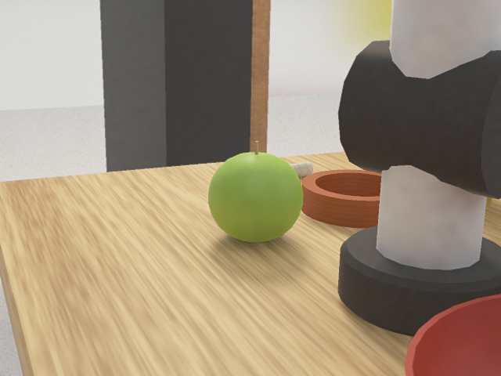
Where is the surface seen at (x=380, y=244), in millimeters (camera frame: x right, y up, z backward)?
(80, -34, -431)

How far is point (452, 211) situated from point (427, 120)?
0.06 metres

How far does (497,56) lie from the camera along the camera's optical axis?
0.37 m

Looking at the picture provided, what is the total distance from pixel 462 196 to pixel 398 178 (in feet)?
0.12

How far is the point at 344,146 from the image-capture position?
0.42 metres

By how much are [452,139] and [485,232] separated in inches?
9.22

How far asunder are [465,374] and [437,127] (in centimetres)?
12.9

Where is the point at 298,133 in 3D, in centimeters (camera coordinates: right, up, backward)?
(28.2, 31.9, -410.9)

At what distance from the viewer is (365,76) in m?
0.40

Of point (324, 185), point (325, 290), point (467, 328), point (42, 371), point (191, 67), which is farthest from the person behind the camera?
point (191, 67)

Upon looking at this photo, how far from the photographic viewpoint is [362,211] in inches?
22.65

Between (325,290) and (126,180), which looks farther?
(126,180)

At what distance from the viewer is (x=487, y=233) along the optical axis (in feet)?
1.88

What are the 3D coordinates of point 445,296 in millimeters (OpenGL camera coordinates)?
(108, -60, -388)

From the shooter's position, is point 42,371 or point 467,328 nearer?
point 467,328

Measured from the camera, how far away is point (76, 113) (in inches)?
180.88

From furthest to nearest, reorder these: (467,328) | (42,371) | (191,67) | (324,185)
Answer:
(191,67)
(324,185)
(42,371)
(467,328)

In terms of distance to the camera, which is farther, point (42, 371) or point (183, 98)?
point (183, 98)

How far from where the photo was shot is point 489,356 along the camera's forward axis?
0.33 meters

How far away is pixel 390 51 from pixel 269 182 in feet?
0.47

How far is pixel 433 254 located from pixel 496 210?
0.26 metres

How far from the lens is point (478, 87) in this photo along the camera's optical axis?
1.184 ft

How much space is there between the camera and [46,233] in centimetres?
55.5
